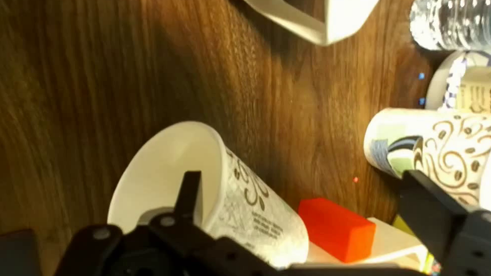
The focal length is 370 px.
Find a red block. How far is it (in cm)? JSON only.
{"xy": [339, 230], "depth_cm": 28.6}
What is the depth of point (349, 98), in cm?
33.0
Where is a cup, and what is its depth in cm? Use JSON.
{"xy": [243, 212], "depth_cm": 18.5}
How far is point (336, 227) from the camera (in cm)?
29.0
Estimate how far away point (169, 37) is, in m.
0.230
